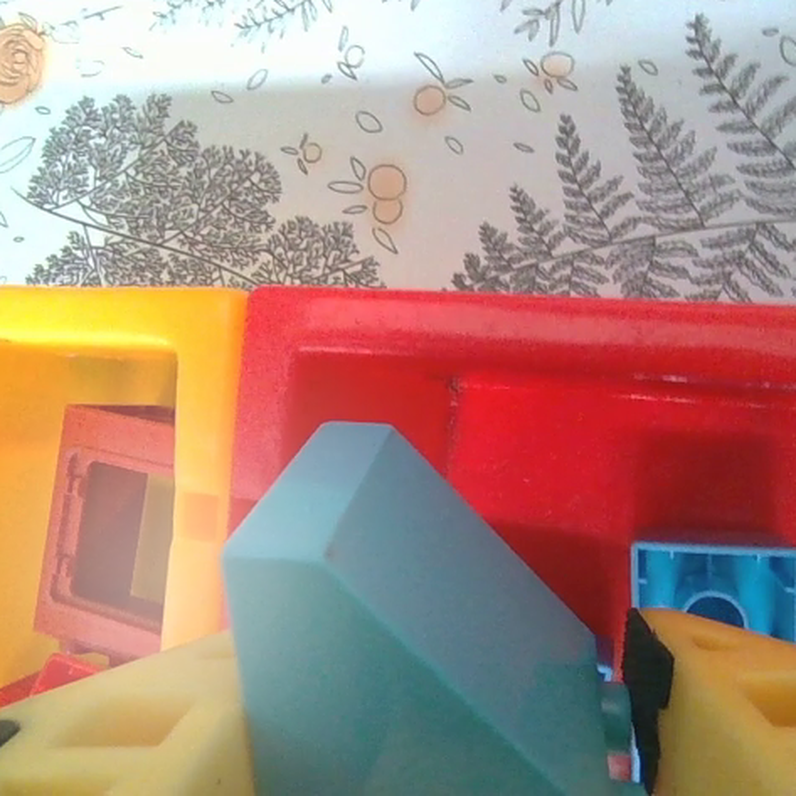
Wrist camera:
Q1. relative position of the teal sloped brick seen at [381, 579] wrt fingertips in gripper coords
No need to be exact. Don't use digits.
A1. left nine millimetres, up twenty-six millimetres and back seventeen millimetres

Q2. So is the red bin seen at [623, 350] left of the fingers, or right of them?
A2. right

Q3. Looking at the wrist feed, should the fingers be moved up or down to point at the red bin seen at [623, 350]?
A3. up

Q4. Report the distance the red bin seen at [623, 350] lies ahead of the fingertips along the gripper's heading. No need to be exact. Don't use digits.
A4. eight millimetres

